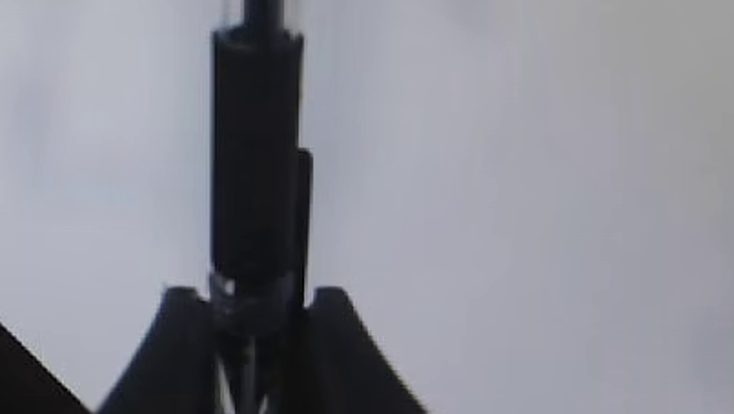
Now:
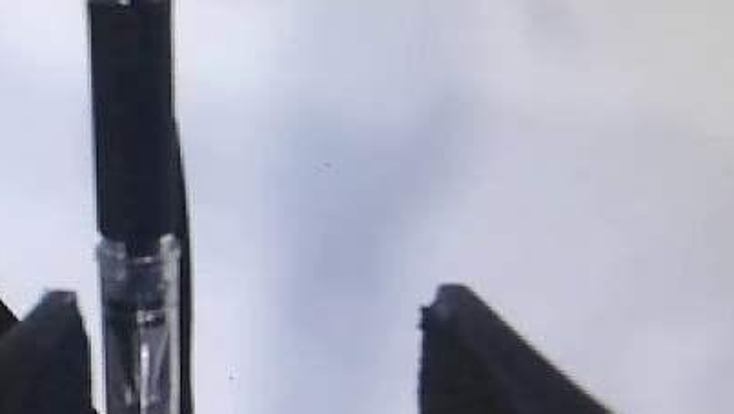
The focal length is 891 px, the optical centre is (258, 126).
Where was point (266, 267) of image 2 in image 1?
[195, 180]
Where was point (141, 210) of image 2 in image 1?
moved
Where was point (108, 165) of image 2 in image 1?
moved
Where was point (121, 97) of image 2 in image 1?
moved
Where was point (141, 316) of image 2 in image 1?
moved
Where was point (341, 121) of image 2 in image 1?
hidden
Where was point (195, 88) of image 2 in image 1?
[111, 4]
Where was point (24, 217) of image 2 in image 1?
out of view
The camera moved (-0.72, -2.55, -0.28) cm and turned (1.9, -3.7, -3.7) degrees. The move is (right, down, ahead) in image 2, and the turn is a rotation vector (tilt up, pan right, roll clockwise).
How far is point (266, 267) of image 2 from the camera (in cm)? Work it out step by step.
Same point in image 1: (195, 180)
Lens distortion: small
Without the rotation = (195, 180) rotated by (-1.9, 3.7, 3.7) degrees = (248, 207)
Shift in y = 207 - 267 = -60 px
Pixels from centre = 207 - 126 = 81 px
Depth = (focal length * move down - pixels from centre * move ahead) / shift = (891 * (-2.55) - 81 * (-0.28)) / (-60) = (-2272.05 - (-22.68)) / (-60) = -2249.37 / (-60) = 37.5 cm
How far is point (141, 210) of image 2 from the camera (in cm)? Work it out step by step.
Same point in image 1: it moved, so can't triangulate
Depth by eye ~ 11.0 cm
